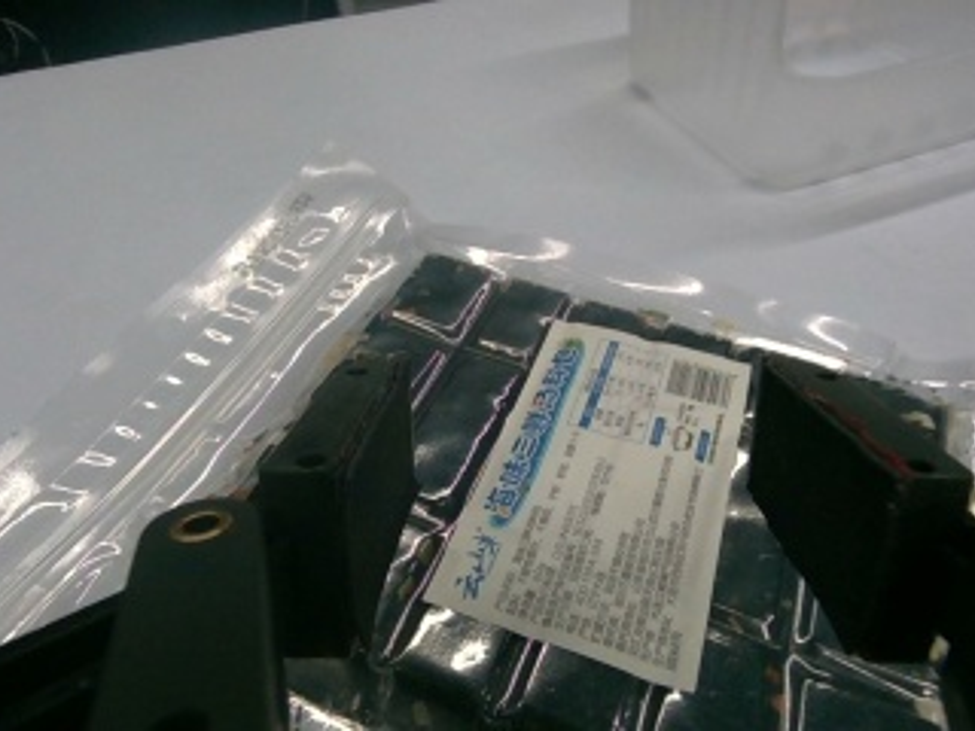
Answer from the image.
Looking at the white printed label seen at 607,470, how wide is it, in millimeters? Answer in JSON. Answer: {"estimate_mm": 61}
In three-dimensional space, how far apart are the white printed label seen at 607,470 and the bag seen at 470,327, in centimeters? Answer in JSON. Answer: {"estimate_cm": 6.7}
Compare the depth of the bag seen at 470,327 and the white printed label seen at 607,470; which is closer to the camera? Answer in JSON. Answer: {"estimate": "white printed label"}
